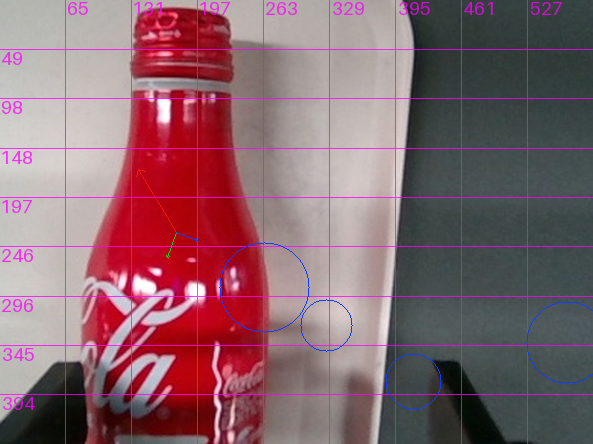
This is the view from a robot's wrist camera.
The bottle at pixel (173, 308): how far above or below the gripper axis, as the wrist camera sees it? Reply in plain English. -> Looks like 23 millimeters up.
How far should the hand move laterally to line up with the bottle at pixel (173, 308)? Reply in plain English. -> 17 millimeters left.
